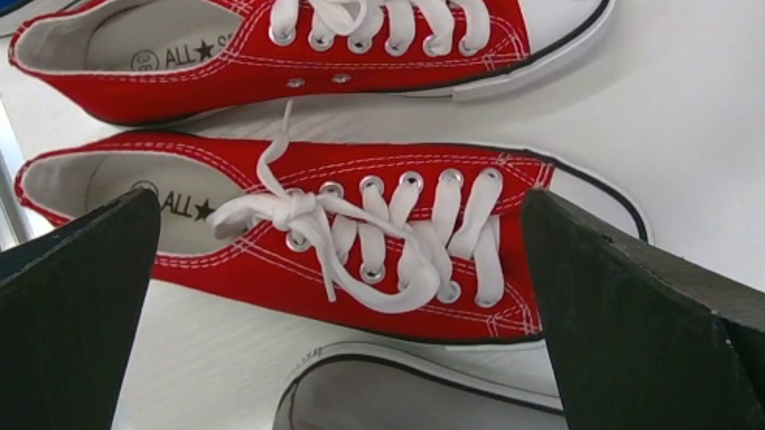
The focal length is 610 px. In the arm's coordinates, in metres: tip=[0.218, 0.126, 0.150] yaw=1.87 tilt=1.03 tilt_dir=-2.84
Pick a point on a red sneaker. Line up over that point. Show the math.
Red sneaker: at (462, 3)
Going straight down, the gripper lands at: (339, 214)
Error right in the picture ≈ 0.049 m
Error up in the picture ≈ 0.084 m
Picture right, in the arm's axes = (cos(yaw), sin(yaw)) = (cos(1.87), sin(1.87)) = (-0.295, 0.956)
Picture up, in the arm's axes = (-sin(yaw), cos(yaw)) = (-0.956, -0.295)
Move = error right * picture right + error up * picture up = 0.049 * (-0.295, 0.956) + 0.084 * (-0.956, -0.295) = (-0.095, 0.022) m
Goal = tip + move = (0.218, 0.126) + (-0.095, 0.022) = (0.123, 0.148) m
Length of the move = sqrt((-0.095)^2 + 0.022^2) = 0.098 m
Lined up before the move (within 0.02 m)? 0.098 >= 0.02, so no
